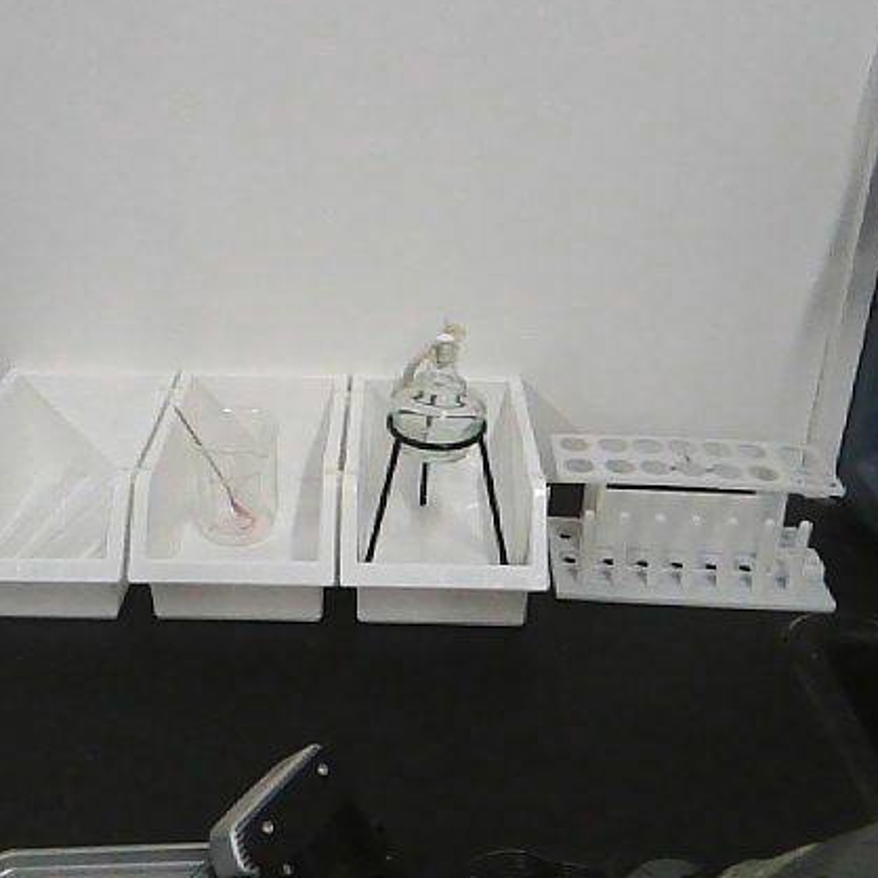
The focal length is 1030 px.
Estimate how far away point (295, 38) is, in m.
0.83
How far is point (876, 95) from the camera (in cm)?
82.6
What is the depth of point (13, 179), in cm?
89.0
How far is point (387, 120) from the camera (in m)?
0.86
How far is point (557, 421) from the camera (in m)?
0.96
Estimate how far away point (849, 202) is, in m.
0.87
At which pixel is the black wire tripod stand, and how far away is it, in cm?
(479, 442), 95.7 cm
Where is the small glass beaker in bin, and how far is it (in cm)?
(240, 448), 96.3 cm
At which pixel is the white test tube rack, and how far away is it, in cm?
(677, 519), 86.1 cm
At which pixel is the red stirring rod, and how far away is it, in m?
(244, 511), 0.923 m
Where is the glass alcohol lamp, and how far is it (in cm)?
(437, 402), 86.1 cm
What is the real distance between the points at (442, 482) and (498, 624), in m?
0.20
